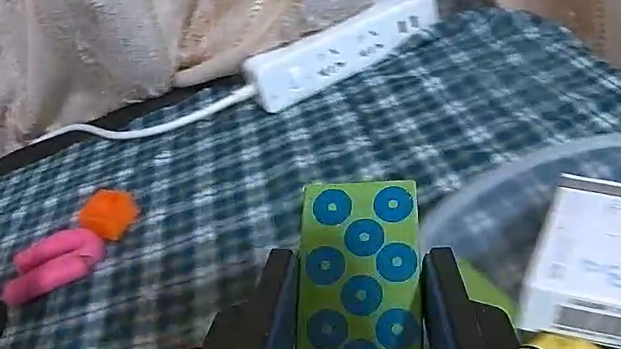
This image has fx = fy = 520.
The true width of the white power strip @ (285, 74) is 46 mm.
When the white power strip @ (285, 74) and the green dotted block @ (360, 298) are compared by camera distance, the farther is the white power strip.
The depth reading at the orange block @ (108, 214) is 321 mm.
